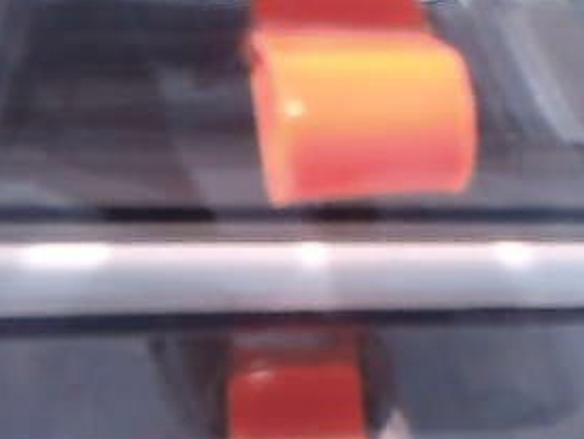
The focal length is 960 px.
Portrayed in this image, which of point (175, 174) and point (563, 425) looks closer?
point (175, 174)

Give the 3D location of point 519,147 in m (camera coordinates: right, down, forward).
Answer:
(0.025, -0.008, 0.104)

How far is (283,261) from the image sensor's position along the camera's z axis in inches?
4.19

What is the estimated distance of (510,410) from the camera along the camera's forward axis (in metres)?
0.12

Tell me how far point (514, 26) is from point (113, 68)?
0.04 metres

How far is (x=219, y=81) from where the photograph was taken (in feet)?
0.33

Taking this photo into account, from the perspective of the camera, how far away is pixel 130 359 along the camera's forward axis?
11.5 centimetres

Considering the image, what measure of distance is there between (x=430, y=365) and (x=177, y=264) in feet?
0.11

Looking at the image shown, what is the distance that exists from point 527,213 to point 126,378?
0.164ft

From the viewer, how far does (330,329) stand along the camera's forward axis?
0.370 feet

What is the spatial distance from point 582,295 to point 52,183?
0.199 ft

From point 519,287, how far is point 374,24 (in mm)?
37

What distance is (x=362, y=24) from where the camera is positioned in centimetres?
9.2

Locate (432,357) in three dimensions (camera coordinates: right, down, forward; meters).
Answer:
(0.017, 0.017, 0.116)

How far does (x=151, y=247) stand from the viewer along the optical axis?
0.11 m

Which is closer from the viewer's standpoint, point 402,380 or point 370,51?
point 370,51

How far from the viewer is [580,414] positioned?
0.408 ft

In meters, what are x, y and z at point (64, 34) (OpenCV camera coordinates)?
(-0.023, -0.019, 0.099)

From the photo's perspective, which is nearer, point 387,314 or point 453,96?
point 453,96

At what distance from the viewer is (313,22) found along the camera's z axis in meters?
0.09
